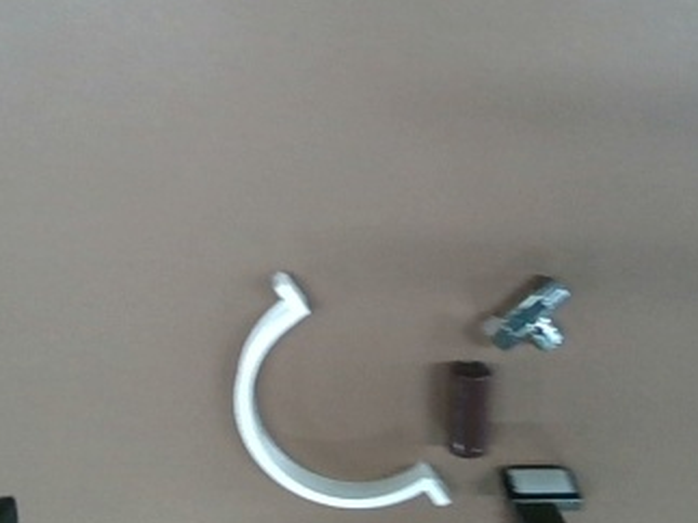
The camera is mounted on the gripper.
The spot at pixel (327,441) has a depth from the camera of 60.4 centimeters.
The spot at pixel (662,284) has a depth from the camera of 58.3 centimeters.
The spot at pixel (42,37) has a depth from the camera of 51.8 centimeters.
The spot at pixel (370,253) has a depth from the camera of 56.7 centimeters.
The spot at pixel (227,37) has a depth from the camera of 52.4 centimeters.
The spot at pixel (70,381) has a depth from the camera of 58.3 centimeters.
